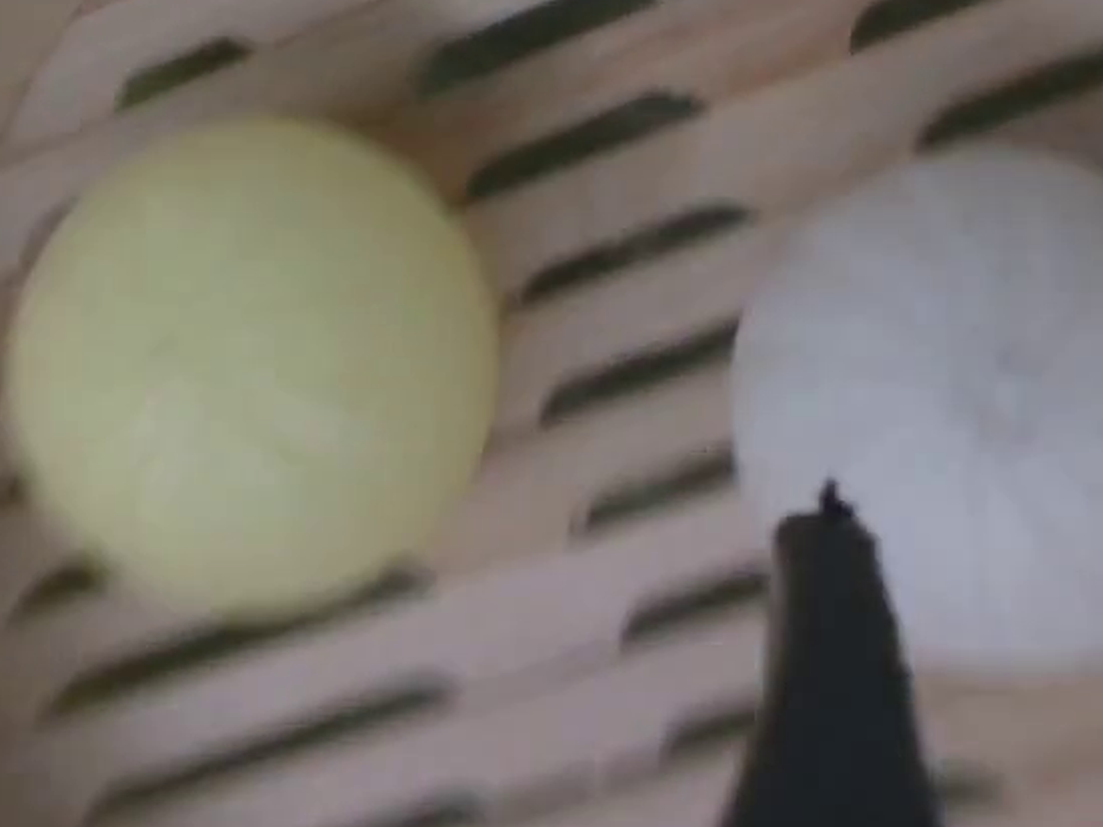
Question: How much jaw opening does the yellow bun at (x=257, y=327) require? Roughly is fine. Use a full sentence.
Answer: The breadth of the yellow bun at (x=257, y=327) is about 5 cm.

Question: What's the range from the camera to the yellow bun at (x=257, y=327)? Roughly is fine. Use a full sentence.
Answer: The distance between the lens and the yellow bun at (x=257, y=327) is 18 cm.

